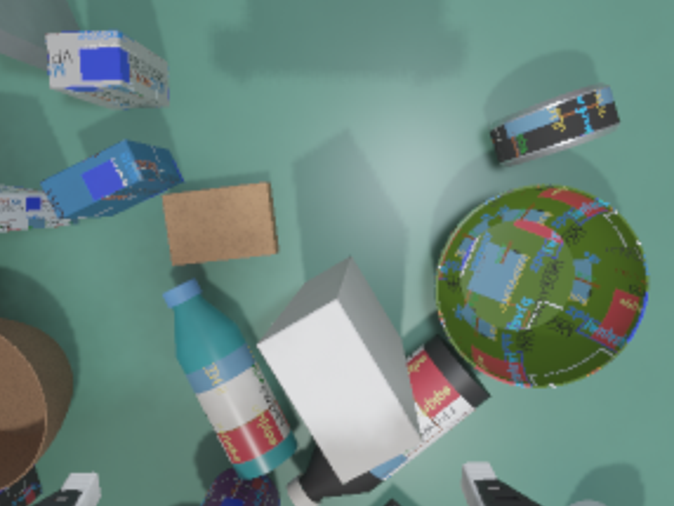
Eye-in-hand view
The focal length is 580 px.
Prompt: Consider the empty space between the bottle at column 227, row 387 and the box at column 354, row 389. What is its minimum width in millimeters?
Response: 63 mm

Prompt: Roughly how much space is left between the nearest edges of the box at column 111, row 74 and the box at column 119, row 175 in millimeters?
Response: 35 mm

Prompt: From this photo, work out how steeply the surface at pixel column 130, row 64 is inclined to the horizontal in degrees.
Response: 89 degrees

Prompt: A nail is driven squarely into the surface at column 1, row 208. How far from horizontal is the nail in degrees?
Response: 0 degrees

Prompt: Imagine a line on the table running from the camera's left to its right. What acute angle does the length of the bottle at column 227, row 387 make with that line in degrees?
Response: 64 degrees

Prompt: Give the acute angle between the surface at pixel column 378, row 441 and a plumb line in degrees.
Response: 90 degrees

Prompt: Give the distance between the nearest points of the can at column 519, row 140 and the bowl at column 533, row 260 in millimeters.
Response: 16 mm

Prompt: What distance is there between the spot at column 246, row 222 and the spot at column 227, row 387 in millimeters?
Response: 134 mm

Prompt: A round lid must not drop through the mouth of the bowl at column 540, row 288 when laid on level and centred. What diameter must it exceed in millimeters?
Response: 143 mm

